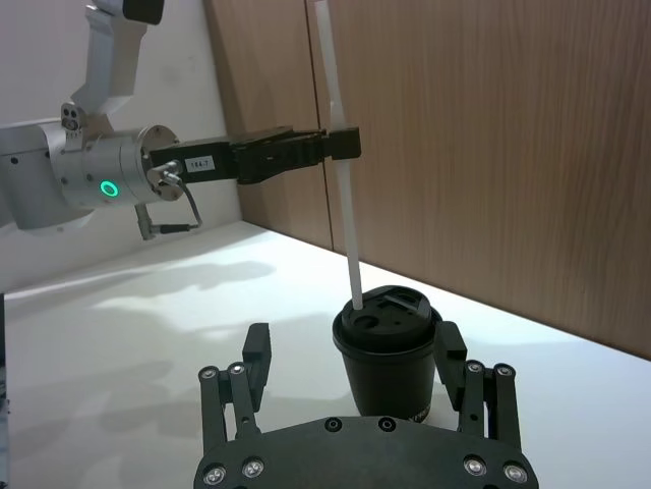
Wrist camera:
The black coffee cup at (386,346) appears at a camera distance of 29.1 cm.
